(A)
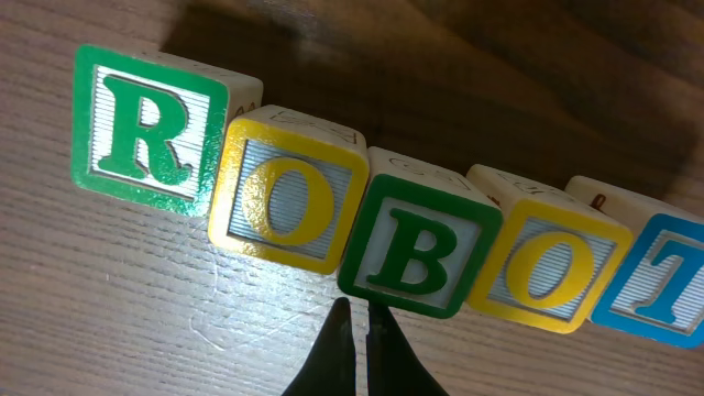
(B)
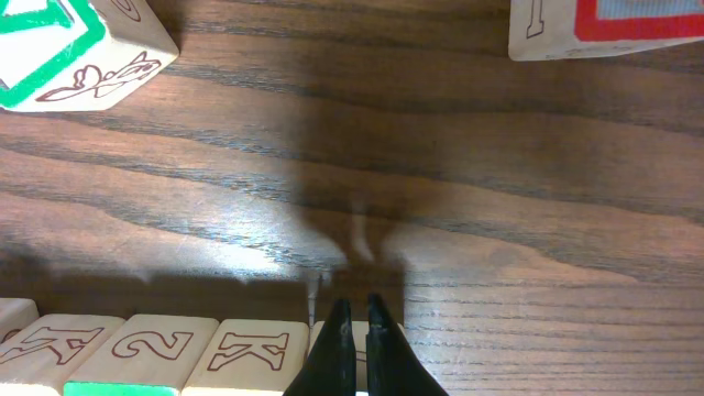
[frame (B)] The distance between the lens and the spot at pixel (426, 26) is 9.6 centimetres.
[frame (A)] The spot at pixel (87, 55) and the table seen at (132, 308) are 8.8 centimetres apart.
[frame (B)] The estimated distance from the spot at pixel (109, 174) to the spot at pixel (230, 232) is 4.0 centimetres.
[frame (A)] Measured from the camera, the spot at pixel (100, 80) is 6.9 centimetres away.
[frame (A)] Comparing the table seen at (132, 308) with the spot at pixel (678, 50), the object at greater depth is the table seen at (132, 308).
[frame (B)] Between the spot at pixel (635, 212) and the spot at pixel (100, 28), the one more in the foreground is the spot at pixel (100, 28).
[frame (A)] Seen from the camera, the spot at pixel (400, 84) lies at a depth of 9.8 centimetres.
